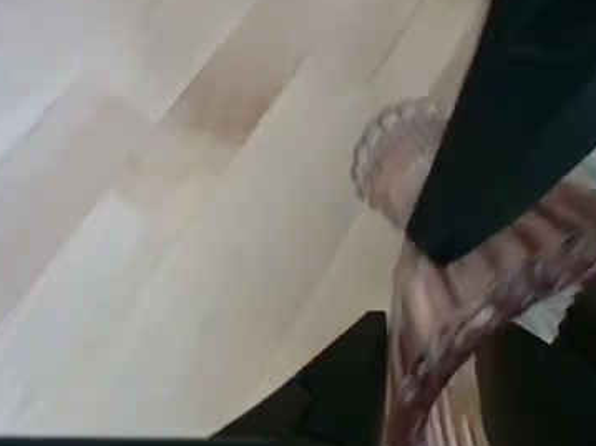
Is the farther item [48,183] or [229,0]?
[229,0]

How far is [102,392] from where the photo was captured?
1.014 ft

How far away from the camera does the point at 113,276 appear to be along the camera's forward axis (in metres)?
0.32

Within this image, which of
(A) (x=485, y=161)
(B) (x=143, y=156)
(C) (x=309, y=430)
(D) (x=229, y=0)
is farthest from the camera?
(D) (x=229, y=0)

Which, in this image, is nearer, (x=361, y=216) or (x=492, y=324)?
(x=492, y=324)

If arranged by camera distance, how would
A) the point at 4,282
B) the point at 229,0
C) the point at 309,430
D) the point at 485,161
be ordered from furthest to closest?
the point at 229,0 → the point at 4,282 → the point at 485,161 → the point at 309,430

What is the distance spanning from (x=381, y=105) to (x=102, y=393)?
26.6 cm

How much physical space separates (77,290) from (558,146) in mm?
284

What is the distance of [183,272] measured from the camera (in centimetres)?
33.3

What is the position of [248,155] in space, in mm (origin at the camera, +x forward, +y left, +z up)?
(357, 30, 44)

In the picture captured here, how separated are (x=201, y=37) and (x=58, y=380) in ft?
0.71

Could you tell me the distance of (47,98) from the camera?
31.4 cm

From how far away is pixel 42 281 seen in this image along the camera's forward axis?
304 millimetres

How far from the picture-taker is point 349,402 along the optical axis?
67 millimetres

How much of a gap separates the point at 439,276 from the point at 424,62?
36.5 cm

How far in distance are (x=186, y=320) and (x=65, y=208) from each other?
3.57 inches

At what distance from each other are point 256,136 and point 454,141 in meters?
0.28

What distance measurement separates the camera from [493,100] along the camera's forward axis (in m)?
0.09

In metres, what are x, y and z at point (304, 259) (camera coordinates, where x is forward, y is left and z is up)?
(0.367, -0.006, -0.025)

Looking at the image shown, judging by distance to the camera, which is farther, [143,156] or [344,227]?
[344,227]

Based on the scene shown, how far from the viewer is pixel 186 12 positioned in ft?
1.15

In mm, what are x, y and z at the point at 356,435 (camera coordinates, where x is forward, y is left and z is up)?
(63, -7, -25)

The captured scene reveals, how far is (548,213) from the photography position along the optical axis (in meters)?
0.09
